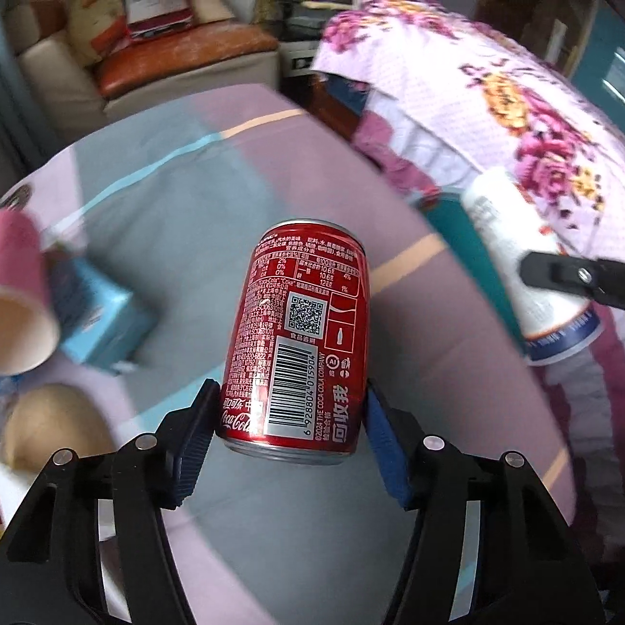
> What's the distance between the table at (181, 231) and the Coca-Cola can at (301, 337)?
0.148 m
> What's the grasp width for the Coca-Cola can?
0.052 m
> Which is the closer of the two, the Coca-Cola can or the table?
the Coca-Cola can
